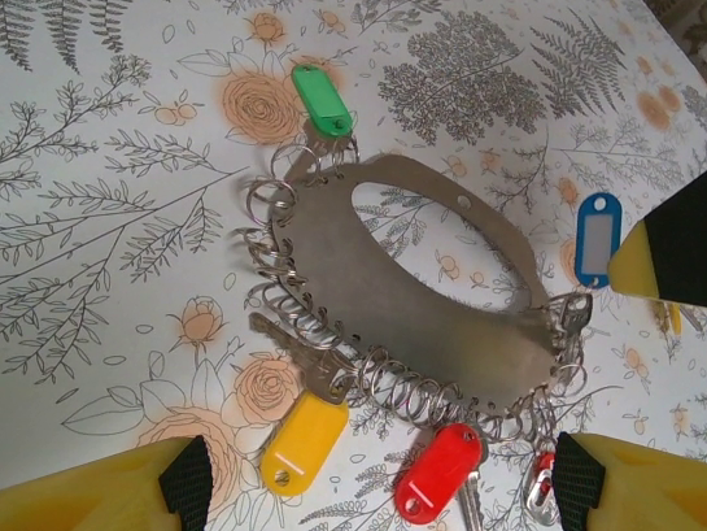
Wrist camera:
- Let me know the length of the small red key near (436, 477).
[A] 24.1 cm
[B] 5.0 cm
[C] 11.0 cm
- [B]
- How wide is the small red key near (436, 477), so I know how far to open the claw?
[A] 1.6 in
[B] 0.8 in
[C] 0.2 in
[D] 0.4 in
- [B]
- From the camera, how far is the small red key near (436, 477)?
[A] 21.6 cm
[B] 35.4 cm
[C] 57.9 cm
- [A]
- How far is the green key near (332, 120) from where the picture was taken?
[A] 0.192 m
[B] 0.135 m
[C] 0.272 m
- [C]
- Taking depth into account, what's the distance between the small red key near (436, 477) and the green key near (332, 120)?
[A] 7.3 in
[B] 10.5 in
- [A]
